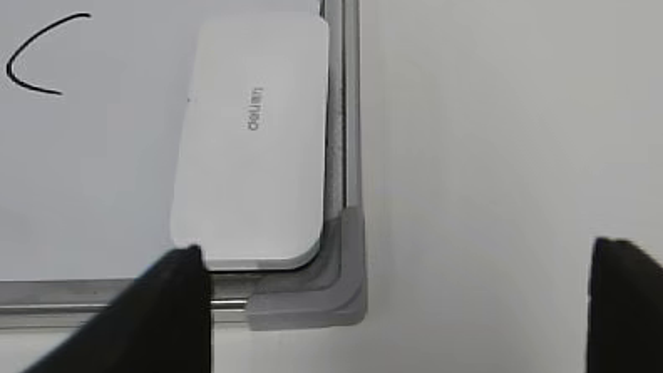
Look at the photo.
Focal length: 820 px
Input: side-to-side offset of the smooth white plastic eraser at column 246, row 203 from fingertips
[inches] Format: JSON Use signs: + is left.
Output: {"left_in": 2.3}
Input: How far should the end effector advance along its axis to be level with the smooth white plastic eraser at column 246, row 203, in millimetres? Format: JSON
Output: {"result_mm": 193}
